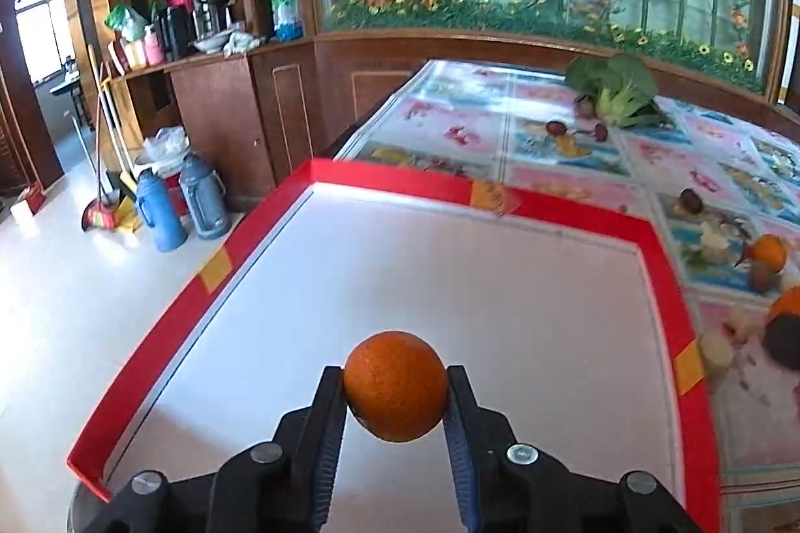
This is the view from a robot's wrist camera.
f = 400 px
Tell me if the orange at (393, 373) would slide into a 5 centimeters opening without touching the sides.
=> yes
